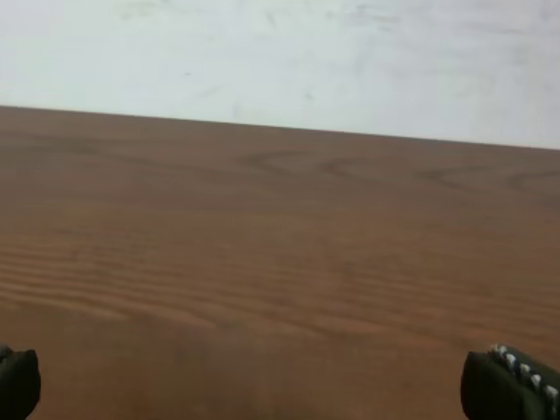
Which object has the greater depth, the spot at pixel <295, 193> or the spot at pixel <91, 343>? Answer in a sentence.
The more distant is the spot at pixel <295, 193>.
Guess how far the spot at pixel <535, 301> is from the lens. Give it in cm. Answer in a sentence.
It's 37.4 centimeters away.
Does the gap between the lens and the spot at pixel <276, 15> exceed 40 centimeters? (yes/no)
yes
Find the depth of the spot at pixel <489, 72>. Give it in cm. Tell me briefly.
Around 57.4 centimeters.
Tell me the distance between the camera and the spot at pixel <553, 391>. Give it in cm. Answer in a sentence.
It's roughly 7.6 centimeters from the lens.
